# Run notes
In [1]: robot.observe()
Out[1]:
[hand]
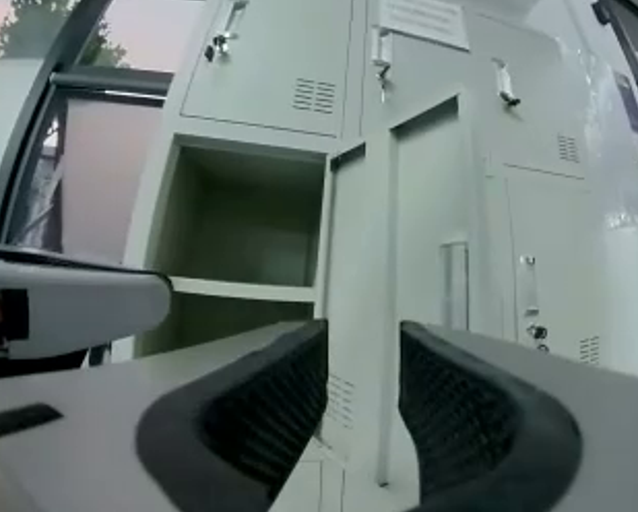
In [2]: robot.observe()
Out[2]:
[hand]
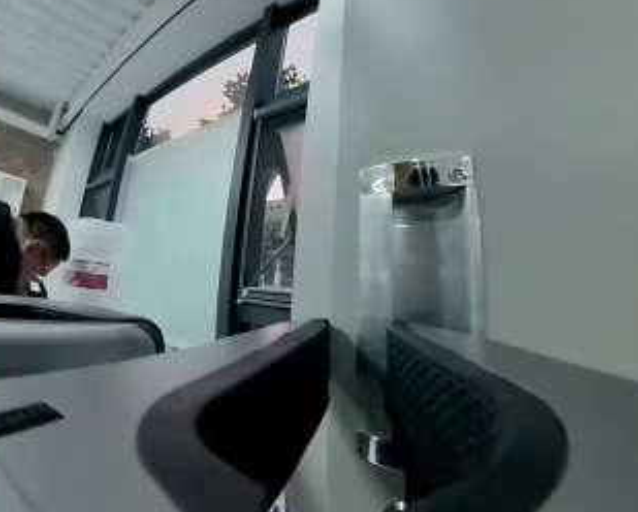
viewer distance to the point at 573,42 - 7.5 centimetres
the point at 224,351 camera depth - 9.2 centimetres
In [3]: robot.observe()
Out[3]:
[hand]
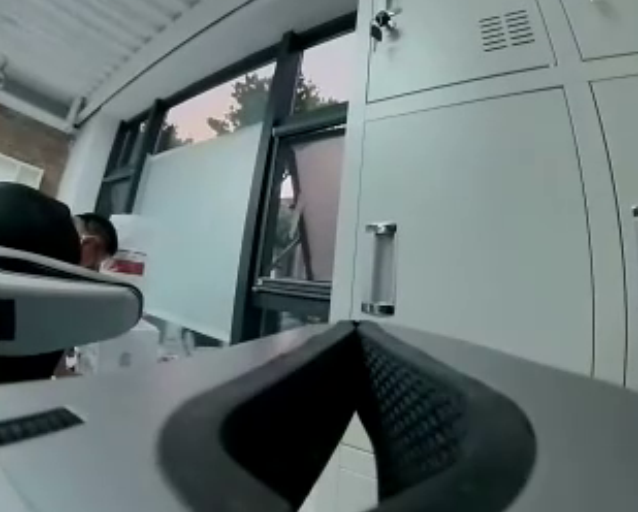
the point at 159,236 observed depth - 142.1 centimetres
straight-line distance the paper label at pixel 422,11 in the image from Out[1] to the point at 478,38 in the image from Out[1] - 14.8 centimetres
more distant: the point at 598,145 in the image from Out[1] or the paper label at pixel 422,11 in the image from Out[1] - the point at 598,145 in the image from Out[1]
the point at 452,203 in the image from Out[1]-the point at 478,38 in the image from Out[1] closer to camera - the point at 452,203 in the image from Out[1]
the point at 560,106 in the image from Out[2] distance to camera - 8.5 centimetres
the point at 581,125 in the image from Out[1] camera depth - 55.6 centimetres
